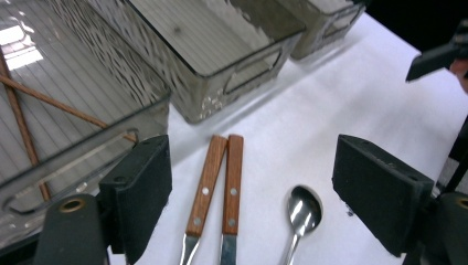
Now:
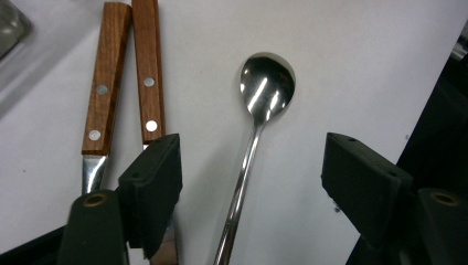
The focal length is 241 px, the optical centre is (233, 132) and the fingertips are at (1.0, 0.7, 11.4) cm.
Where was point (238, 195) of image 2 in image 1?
out of view
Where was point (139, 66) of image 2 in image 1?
[228, 181]
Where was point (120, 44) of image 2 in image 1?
[219, 164]
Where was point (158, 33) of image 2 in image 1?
[241, 160]
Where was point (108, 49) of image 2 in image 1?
[212, 165]
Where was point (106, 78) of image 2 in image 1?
[209, 184]
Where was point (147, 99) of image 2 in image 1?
[231, 203]
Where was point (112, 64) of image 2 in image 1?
[213, 175]
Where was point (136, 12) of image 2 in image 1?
[231, 145]
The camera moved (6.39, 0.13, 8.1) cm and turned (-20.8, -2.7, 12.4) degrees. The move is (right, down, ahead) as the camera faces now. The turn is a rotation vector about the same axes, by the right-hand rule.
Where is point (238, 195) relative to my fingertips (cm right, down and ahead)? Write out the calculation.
Same point in image 1: out of view, so can't triangulate
Depth by eye ≈ 14.5 cm
Right of the camera = (x - centre x) × depth / focal length = (238 - 233) × 14.5 / 241 = 0.3 cm
Down from the camera = (y - centre y) × depth / focal length = (195 - 132) × 14.5 / 241 = 3.8 cm
Offset = (right, down, depth) - fingertips = (0.3, 3.8, 14.5) - (1.0, 0.7, 11.4) = (-0.7, 3.1, 3.1) cm
Between the fingers? no
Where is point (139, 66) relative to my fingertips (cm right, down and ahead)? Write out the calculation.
Same point in image 1: (228, 181)
Lens distortion: small
Without the rotation = (228, 181) rotated by (20.8, 2.7, -12.4) degrees = (240, 92)
Shift in x = 240 - 139 = 101 px
Pixels from centre = 240 - 233 = 7 px
Depth = (focal length × move right - pixels from centre × move ahead) / shift = (241 × 6.39 - 7 × 8.1) / 101 = (1539.99 - 56.7) / 101 = 1483.29 / 101 = 14.7 cm
Right of the camera = (x - centre x) × depth / focal length = (139 - 233) × 14.7 / 241 = -5.7 cm
Down from the camera = (y - centre y) × depth / focal length = (66 - 132) × 14.7 / 241 = -4.0 cm
Offset = (right, down, depth) - fingertips = (-5.7, -4.0, 14.7) - (1.0, 0.7, 11.4) = (-6.7, -4.7, 3.3) cm
Between the fingers? no
